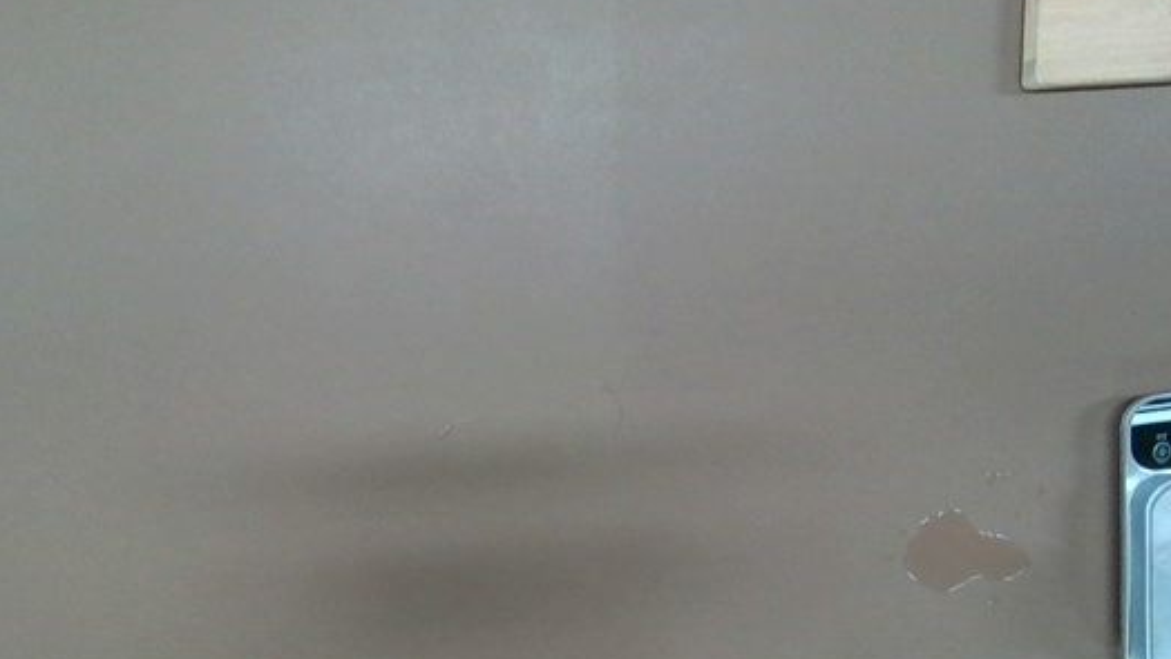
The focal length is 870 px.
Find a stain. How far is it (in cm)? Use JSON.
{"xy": [950, 555], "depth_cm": 59.7}
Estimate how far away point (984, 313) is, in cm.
56.7
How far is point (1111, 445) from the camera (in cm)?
58.2
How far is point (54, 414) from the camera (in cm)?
58.7
